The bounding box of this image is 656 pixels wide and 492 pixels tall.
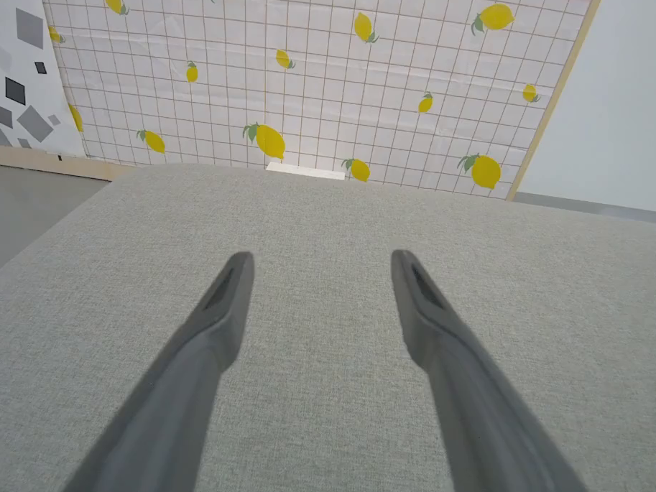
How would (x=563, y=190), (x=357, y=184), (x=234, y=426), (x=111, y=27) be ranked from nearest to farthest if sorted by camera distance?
(x=234, y=426), (x=357, y=184), (x=111, y=27), (x=563, y=190)

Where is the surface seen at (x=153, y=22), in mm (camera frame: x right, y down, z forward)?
(-419, -538, 794)

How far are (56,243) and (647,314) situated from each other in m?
0.549

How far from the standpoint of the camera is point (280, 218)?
375 millimetres

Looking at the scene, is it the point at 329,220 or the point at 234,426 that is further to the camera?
the point at 329,220

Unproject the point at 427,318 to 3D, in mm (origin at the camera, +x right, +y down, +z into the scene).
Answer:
(24, 18, 89)

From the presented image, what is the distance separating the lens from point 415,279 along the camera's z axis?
10.3 cm

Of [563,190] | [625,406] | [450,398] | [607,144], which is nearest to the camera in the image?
[450,398]

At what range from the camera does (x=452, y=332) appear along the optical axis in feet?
0.276

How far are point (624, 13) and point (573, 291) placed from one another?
3.244ft

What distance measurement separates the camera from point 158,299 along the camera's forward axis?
274 mm

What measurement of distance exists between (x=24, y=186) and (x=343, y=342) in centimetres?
125.4

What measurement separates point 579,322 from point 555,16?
76.8cm

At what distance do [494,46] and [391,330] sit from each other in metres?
0.796

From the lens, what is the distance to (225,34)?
80.3 centimetres

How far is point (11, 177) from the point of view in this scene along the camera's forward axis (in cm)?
104.5

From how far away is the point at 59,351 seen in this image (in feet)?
0.761

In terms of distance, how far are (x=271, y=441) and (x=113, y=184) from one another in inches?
15.29

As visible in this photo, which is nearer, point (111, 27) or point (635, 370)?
point (635, 370)

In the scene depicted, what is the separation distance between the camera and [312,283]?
30.1 centimetres

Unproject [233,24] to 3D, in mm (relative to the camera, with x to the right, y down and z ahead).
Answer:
(-222, -519, 790)

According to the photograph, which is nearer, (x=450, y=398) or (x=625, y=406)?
(x=450, y=398)

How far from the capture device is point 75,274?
29.1 centimetres
